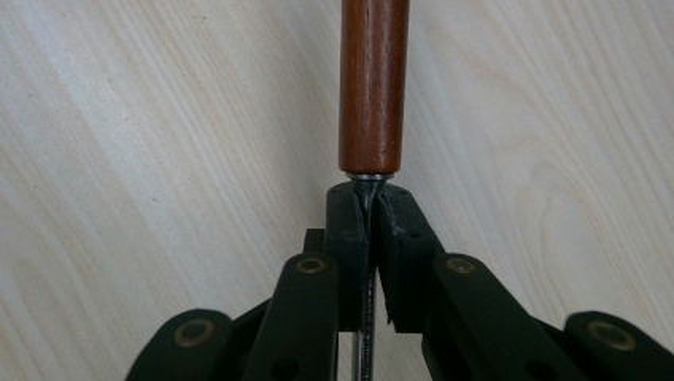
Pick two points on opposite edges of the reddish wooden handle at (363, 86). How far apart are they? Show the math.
Real span: about 1.6 cm
Opposite edges: (340, 86), (404, 87)
Span in pixels = sqrt((404 - 340)^2 + (87 - 86)^2) = 64 px
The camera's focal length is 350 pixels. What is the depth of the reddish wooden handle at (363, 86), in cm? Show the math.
Depth = focal length * real span / span in pixels = 350 * 1.6 / 64 = 8.8 cm
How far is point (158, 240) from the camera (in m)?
0.13
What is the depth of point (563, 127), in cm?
14.8
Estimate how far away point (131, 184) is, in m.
0.13
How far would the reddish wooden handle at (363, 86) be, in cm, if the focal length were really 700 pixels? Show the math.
Depth = focal length * real span / span in pixels = 700 * 1.6 / 64 = 17.5 cm
